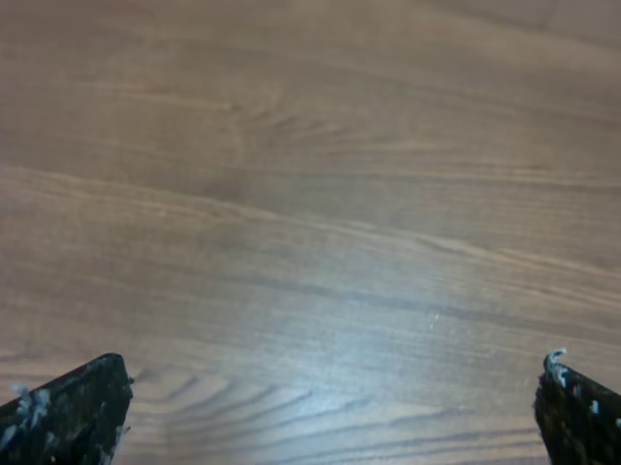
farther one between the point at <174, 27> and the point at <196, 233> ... The point at <174, 27>.
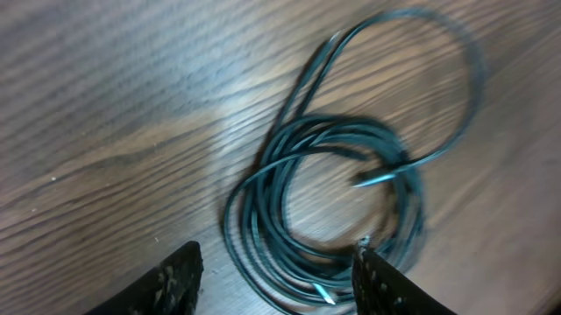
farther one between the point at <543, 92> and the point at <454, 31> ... The point at <543, 92>.
